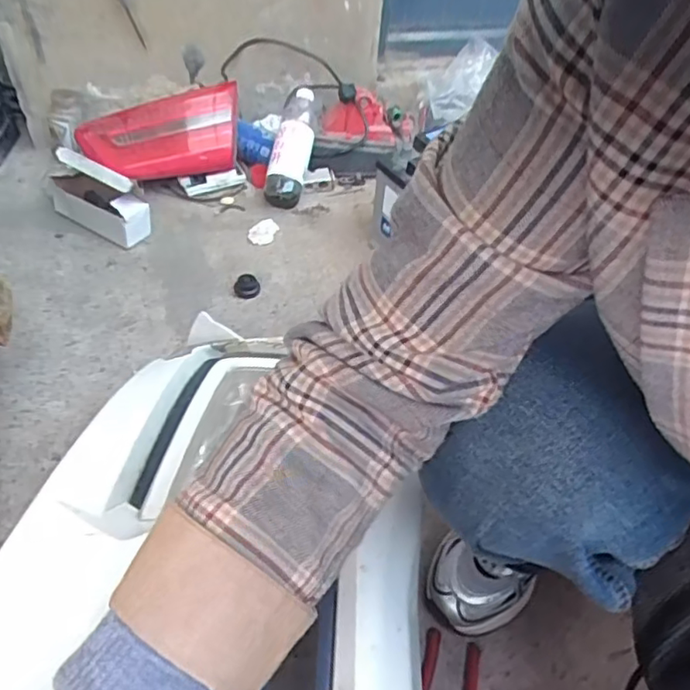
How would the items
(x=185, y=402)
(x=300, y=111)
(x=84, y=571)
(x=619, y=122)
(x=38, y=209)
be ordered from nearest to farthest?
(x=619, y=122) → (x=84, y=571) → (x=185, y=402) → (x=38, y=209) → (x=300, y=111)

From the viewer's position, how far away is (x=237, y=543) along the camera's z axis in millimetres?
258

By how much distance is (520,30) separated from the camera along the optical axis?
21.1 cm

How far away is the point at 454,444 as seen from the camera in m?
0.30

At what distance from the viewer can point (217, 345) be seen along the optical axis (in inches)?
28.85

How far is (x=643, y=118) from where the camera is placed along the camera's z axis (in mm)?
172

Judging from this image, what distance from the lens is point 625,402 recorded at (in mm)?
287

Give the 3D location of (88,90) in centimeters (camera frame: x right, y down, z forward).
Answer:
(-48.2, -47.9, 112.9)

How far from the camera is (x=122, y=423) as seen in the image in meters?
0.55

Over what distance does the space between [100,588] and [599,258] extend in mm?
362

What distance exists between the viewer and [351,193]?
3.872ft

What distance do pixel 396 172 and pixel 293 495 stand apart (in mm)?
742

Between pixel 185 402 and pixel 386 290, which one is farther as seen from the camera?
pixel 185 402

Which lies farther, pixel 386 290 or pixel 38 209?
pixel 38 209

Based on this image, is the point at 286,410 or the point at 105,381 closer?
the point at 286,410

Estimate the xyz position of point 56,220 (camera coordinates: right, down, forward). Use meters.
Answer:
(-0.484, -0.209, 1.008)

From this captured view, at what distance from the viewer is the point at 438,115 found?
1.22 meters

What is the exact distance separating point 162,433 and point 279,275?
489 mm

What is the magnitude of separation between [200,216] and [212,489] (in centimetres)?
90.0

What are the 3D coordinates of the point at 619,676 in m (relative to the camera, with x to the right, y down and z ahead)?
(0.278, 0.336, 0.610)

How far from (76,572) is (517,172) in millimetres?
370

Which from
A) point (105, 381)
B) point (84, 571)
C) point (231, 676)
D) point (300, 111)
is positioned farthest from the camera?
point (300, 111)

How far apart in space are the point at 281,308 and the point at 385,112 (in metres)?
0.54
